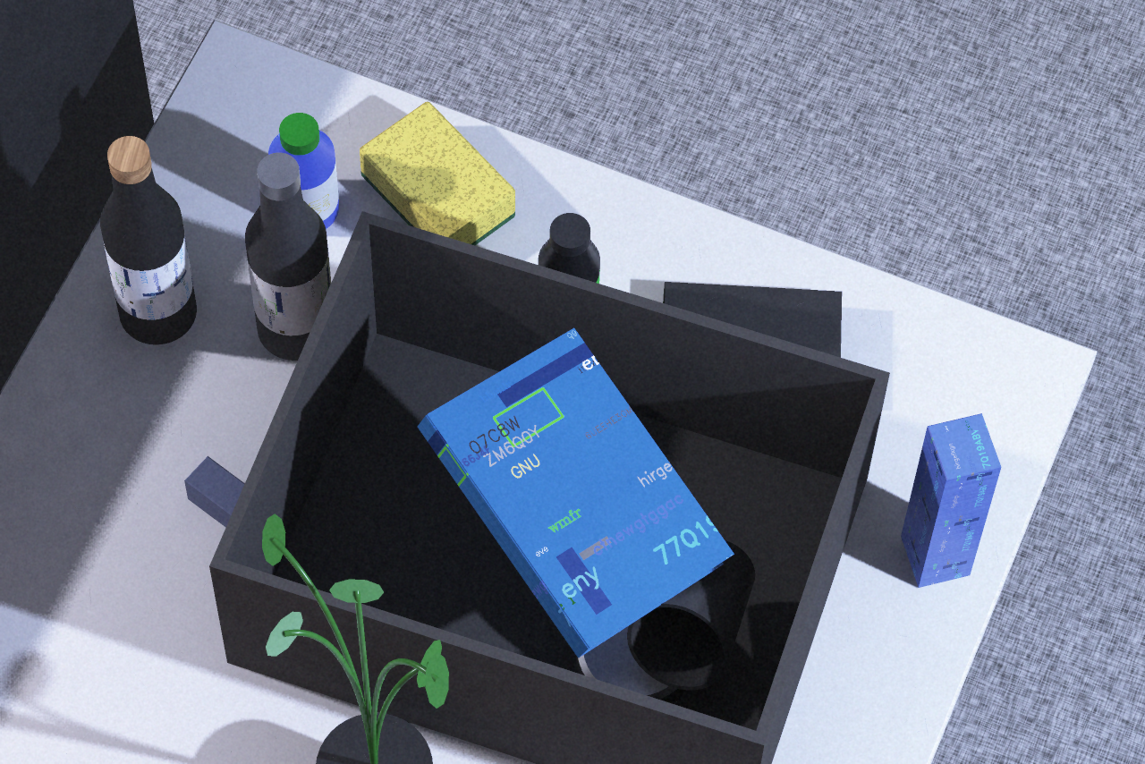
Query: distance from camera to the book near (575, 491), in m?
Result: about 2.38 meters
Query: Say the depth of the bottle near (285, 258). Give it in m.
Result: about 2.48 meters
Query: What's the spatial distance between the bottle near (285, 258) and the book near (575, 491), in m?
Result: about 0.29 meters
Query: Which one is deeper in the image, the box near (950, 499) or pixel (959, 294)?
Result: pixel (959, 294)
